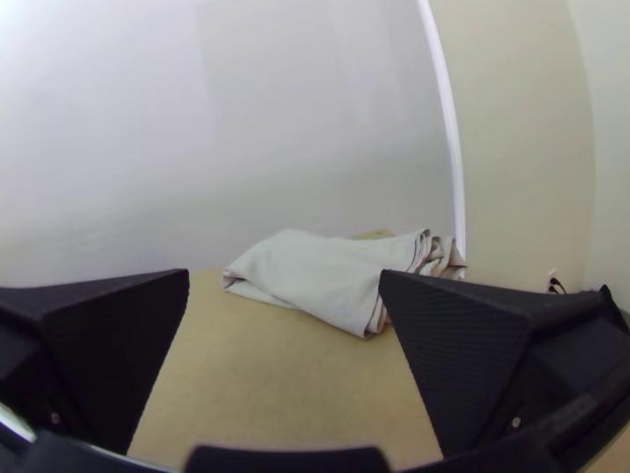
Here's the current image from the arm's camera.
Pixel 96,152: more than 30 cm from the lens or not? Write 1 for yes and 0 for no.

1

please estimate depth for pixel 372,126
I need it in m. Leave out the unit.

0.625

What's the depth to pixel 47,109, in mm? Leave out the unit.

443

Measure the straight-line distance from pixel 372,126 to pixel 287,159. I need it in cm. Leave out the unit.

20.4

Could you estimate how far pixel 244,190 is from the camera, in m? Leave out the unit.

0.608

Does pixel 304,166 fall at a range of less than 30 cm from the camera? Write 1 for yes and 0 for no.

0

